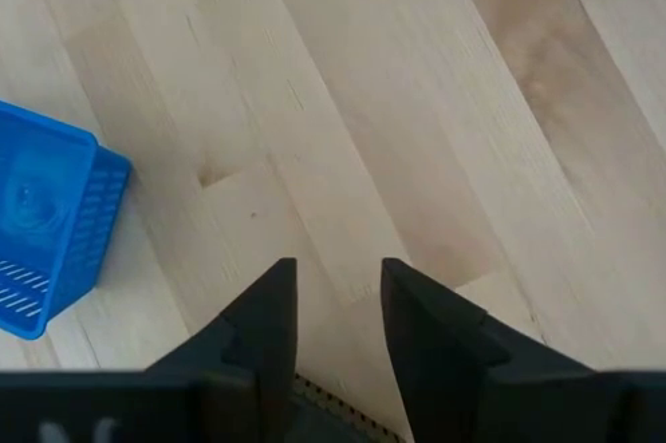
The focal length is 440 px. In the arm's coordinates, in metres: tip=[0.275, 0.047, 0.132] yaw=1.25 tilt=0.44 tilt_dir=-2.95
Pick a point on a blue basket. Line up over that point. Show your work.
Blue basket: at (0, 181)
Spot straight below the gripper: (380, 241)
Gap right in the picture: about -0.256 m
Gap up in the picture: about 0.038 m
Picture right, in the arm's axes = (cos(yaw), sin(yaw)) = (cos(1.25), sin(1.25)) = (0.315, 0.949)
Picture up, in the arm's axes = (-sin(yaw), cos(yaw)) = (-0.949, 0.315)
Move = gap right * picture right + gap up * picture up = -0.256 * (0.315, 0.949) + 0.038 * (-0.949, 0.315) = (-0.117, -0.231) m
Goal = tip + move = (0.275, 0.047) + (-0.117, -0.231) = (0.158, -0.184) m
Length of the move = sqrt((-0.117)^2 + (-0.231)^2) = 0.259 m
Lined up to begin with (within 0.02 m)? 0.259 >= 0.02, so no
